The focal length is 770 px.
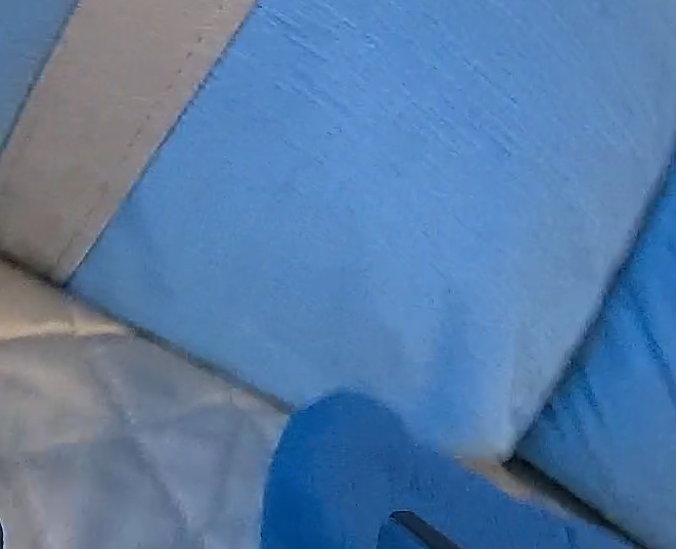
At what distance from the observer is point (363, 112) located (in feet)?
0.811

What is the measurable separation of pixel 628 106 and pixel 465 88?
66 mm

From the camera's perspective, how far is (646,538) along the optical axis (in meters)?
0.361

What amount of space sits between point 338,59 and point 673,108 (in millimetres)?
134

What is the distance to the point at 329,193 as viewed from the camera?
0.258 metres

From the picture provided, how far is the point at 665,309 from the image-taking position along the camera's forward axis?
0.317 metres

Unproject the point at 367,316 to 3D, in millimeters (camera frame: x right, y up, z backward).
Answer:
(11, -15, -278)

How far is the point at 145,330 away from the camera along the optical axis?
0.274 meters

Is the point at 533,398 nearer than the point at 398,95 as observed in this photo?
No

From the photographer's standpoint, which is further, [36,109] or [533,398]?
[533,398]

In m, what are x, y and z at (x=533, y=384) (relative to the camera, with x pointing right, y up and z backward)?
(0.079, -0.042, -0.298)

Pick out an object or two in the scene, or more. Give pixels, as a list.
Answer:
- blue fleece garment [321,538]

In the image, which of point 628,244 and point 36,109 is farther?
point 628,244

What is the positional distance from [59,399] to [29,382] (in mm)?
11

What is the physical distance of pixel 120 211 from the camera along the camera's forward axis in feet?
0.849

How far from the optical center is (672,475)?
339mm

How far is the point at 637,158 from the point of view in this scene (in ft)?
0.898

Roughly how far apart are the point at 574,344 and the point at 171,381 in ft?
0.522
